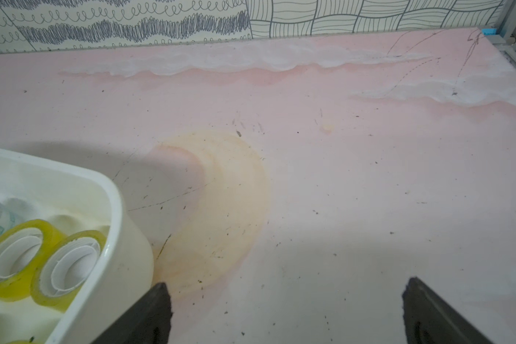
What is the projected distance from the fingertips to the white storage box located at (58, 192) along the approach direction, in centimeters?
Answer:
Roughly 9.2cm
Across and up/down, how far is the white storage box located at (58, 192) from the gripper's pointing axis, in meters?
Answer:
Left 0.173m; down 0.022m
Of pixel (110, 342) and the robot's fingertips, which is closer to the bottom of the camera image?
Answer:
Pixel (110, 342)
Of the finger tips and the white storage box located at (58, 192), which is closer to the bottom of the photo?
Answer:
The finger tips
